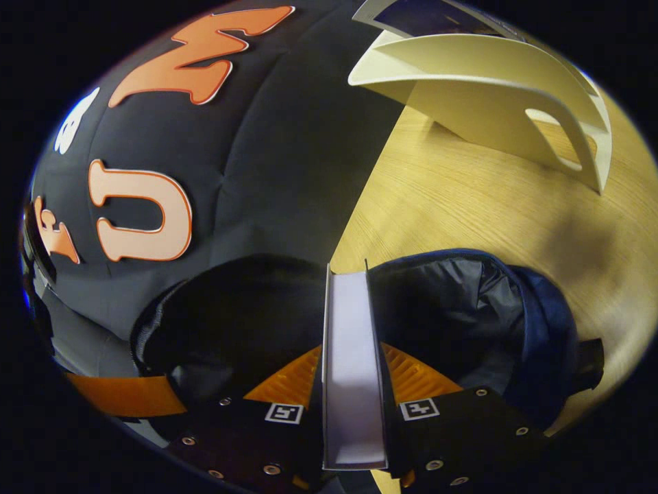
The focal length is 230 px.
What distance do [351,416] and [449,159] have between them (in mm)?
355

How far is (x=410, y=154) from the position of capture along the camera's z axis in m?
0.359

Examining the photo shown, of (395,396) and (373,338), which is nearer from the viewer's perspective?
(395,396)

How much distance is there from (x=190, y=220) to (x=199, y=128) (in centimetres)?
22.1

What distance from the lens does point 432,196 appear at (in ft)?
0.966

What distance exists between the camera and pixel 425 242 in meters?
0.295

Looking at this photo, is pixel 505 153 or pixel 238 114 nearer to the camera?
pixel 505 153

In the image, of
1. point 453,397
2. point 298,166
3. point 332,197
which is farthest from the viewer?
point 332,197

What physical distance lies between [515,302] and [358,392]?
153mm

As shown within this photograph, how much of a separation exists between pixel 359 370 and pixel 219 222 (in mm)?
438

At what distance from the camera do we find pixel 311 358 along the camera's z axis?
0.396 feet

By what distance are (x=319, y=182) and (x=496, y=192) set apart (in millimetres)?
355

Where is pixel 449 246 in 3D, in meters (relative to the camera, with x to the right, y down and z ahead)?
(0.154, -0.001, 0.252)

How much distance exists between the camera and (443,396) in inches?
2.36

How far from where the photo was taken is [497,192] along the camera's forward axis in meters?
0.191

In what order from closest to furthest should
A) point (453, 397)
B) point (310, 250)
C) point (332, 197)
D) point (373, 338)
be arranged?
point (453, 397), point (373, 338), point (332, 197), point (310, 250)

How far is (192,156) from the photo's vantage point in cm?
32.1

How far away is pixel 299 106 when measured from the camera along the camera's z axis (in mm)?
330

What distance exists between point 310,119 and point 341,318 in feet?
1.312

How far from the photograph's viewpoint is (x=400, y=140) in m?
0.396

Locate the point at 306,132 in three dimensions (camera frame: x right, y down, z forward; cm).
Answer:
(-4.8, -25.3, 37.4)

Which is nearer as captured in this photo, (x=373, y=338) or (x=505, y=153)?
(x=373, y=338)

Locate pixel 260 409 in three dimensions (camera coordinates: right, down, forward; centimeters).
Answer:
(-2.8, 7.2, 6.0)
